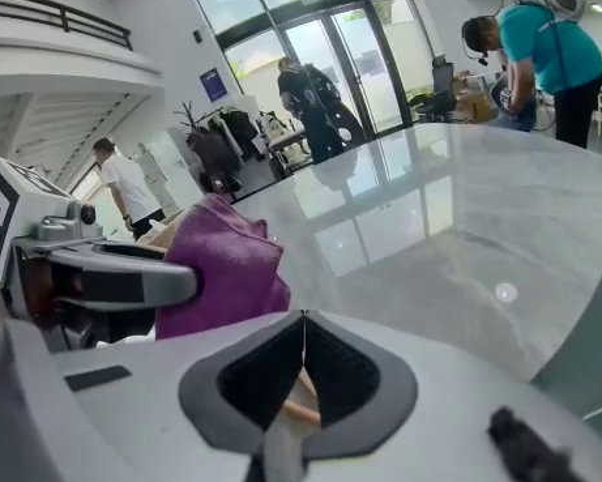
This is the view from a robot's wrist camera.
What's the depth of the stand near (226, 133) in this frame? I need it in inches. 94.1 in
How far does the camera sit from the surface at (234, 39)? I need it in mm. 2111 mm
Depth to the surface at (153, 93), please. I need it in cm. 217.4 cm
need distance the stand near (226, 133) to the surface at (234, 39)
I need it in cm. 171.4 cm
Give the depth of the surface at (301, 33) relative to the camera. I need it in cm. 218.6 cm
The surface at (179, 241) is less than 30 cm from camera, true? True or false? true
